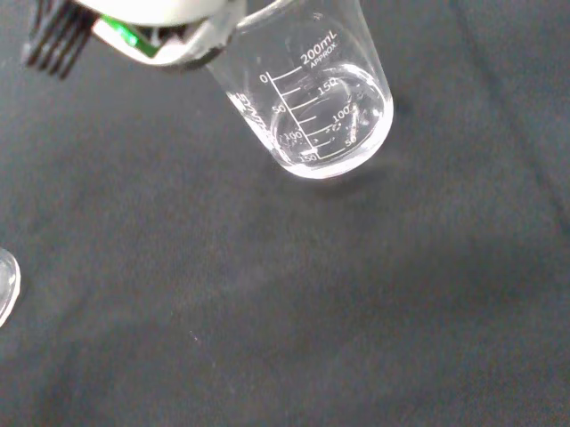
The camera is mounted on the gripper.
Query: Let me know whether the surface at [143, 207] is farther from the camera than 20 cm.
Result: Yes
